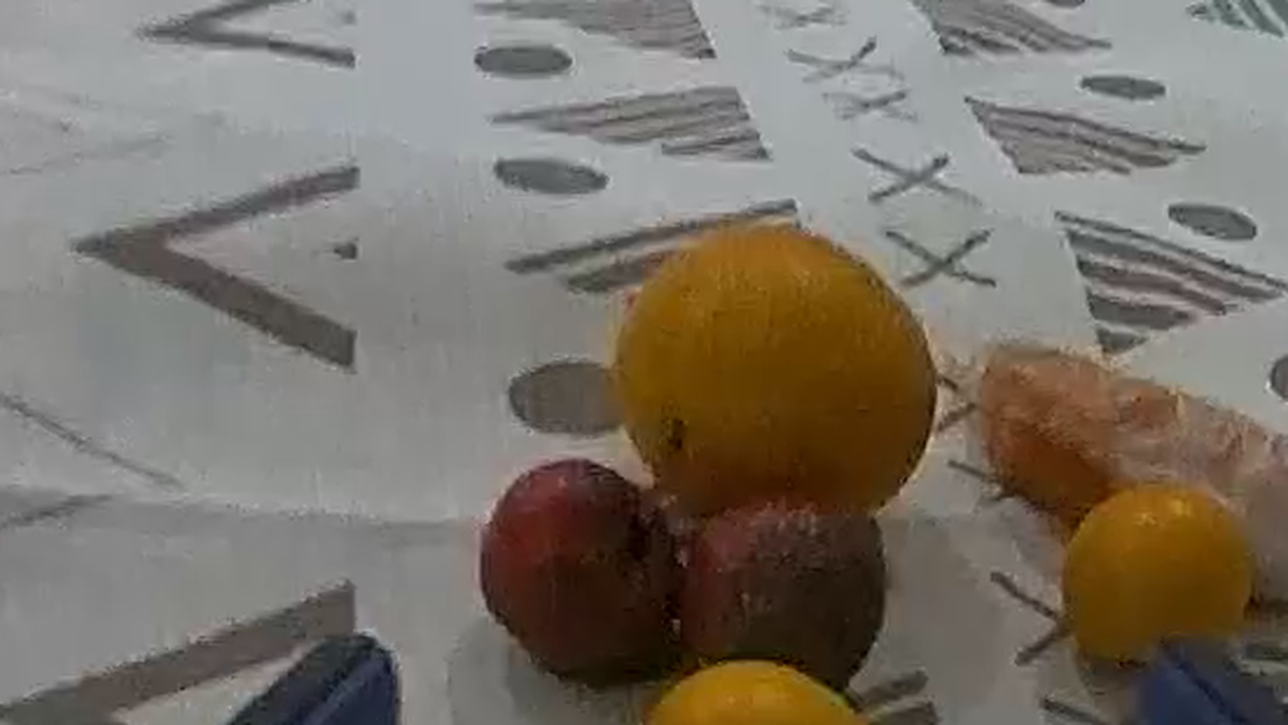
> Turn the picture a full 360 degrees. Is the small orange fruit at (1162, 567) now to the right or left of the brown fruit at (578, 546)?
Right.
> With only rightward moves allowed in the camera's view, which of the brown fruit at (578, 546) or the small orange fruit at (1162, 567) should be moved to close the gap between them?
The brown fruit.
